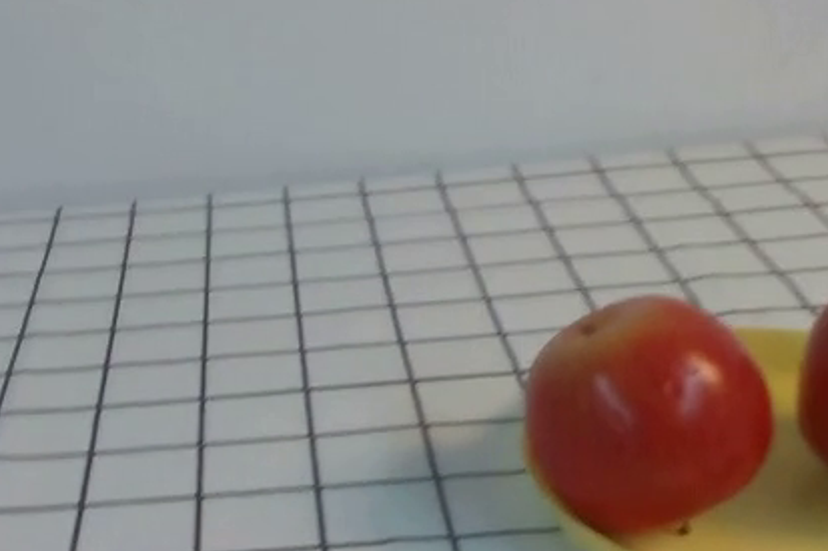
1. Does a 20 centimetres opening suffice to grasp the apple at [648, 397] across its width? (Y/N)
Y
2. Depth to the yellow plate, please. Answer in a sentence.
I'd say 42.0 centimetres.
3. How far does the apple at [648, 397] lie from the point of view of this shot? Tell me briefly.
Around 38.7 centimetres.
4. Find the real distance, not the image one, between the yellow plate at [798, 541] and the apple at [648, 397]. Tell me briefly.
Somewhere around 8.5 centimetres.
